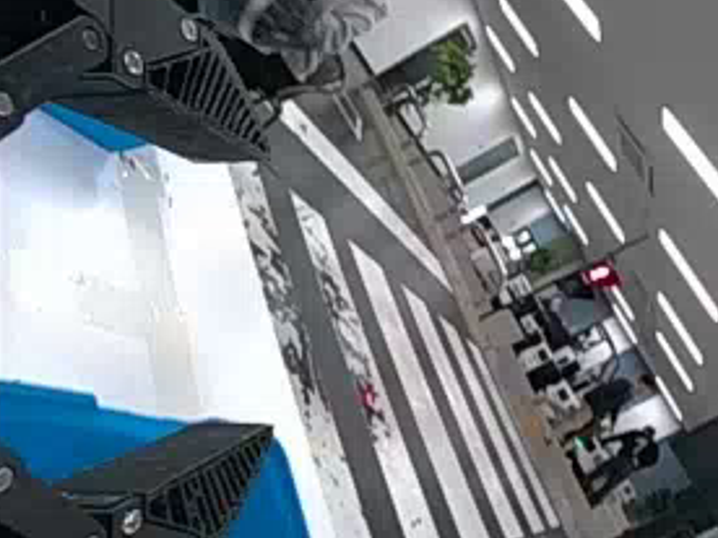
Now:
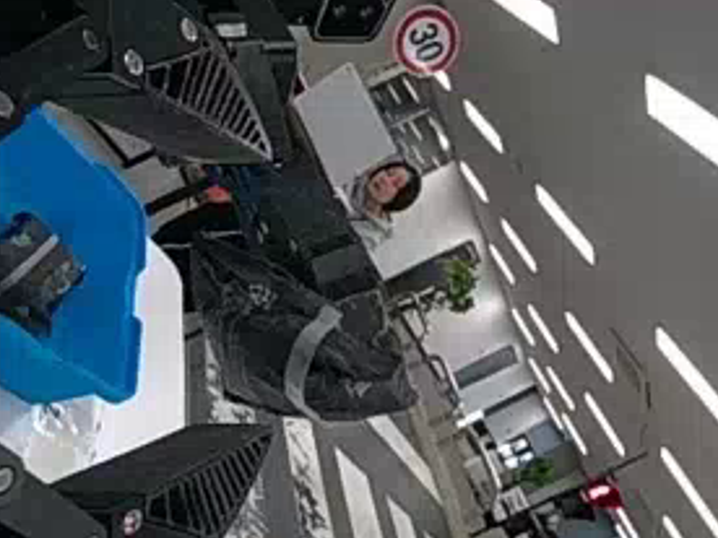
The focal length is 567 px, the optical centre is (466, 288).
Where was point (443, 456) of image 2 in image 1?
[450, 248]
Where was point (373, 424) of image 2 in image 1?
[382, 220]
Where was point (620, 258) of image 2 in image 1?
[626, 35]
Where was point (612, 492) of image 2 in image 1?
[611, 273]
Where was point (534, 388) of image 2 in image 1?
[536, 181]
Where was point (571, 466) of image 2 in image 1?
[572, 256]
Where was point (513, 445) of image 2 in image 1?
[517, 238]
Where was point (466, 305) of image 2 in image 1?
[465, 96]
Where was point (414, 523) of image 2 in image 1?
[429, 308]
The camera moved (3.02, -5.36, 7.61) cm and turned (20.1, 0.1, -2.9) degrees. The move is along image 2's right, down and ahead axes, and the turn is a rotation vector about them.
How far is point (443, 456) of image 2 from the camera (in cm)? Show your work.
Match in image 1: (450, 248)
Lens distortion: small
Without the rotation = (450, 248) rotated by (-20.1, -0.1, 2.9) degrees = (445, 450)
Parallax in y = 450 - 456 = -6 px, too small to triangulate
Depth ~ 758.2 cm
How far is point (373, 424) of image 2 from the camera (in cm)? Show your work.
Match in image 1: (382, 220)
Lens distortion: small
Without the rotation = (382, 220) rotated by (-20.1, -0.1, 2.9) degrees = (378, 417)
Parallax in y = 417 - 424 = -7 px, too small to triangulate
Depth ~ 534.6 cm
